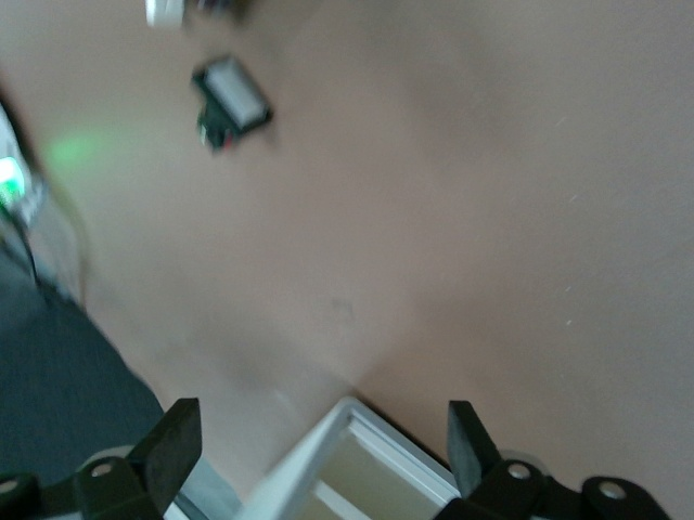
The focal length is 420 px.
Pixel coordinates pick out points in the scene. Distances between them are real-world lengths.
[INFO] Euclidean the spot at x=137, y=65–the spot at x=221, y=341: 30.1 cm
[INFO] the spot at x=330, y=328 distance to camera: 38.8 cm
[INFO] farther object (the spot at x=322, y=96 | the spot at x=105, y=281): The spot at x=105, y=281
